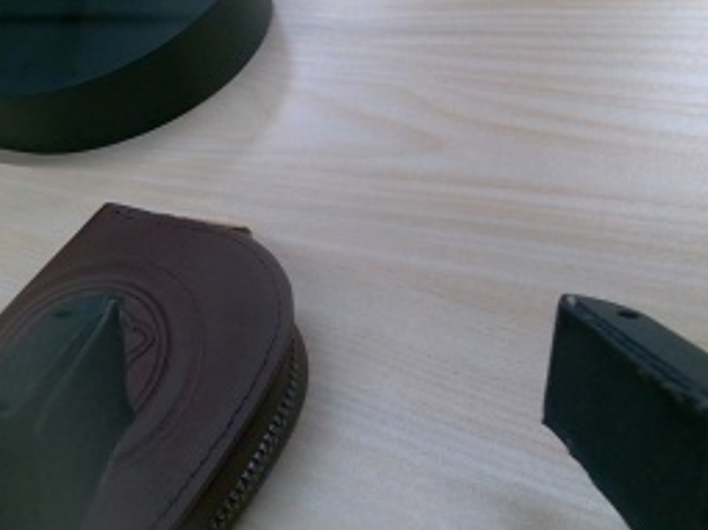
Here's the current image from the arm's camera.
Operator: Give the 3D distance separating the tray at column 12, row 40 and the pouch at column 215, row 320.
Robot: 24.8 cm.
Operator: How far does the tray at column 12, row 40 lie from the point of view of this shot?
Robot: 29.9 cm.
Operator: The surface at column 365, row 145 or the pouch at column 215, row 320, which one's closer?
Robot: The pouch at column 215, row 320.
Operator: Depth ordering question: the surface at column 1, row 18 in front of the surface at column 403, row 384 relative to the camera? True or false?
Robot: False.
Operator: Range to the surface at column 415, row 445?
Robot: 14.8 cm.
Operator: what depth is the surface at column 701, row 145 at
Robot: 19.3 cm.
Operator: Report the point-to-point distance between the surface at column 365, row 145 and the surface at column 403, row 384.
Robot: 9.2 cm.
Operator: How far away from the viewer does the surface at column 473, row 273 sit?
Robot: 17.6 cm.
